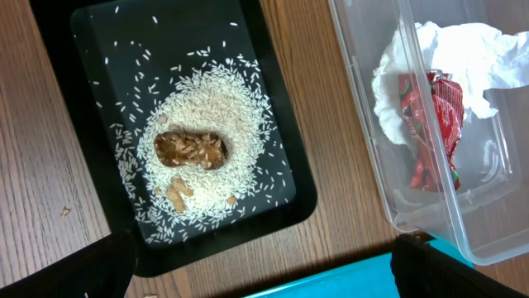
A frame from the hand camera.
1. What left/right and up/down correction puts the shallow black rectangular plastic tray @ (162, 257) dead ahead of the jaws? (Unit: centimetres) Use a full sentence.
For a straight-on approach to the shallow black rectangular plastic tray @ (162, 257), shift the end effector 10.2cm left and 14.1cm down.
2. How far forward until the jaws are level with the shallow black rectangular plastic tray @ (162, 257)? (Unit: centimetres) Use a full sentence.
Counting only the direction the gripper points, the shallow black rectangular plastic tray @ (162, 257) is ahead of the jaw tips by 12.1cm.
